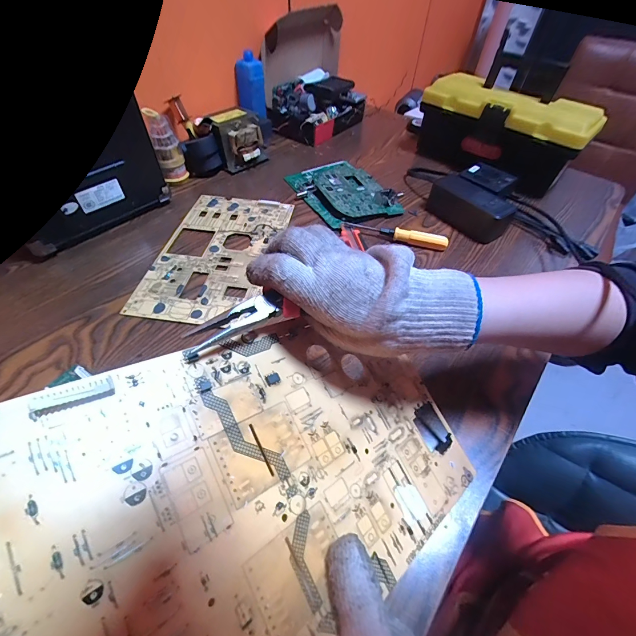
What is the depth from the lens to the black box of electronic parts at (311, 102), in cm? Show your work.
Edges: (269, 107), (365, 107)
Actual size across the view: about 21.6 cm
Apparent size = 365 - 269 = 96 px
Focal length: about 320 px
Distance = focal length * actual size / apparent size = 320 * 21.6 / 96 = 72.0 cm
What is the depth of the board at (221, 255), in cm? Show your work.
Edges: (121, 314), (293, 205)
Actual size across the view: about 30.2 cm
Apparent size = sqrt((293 - 121)^2 + (314 - 205)^2) = 204 px
Distance = focal length * actual size / apparent size = 320 * 30.2 / 204 = 47.4 cm
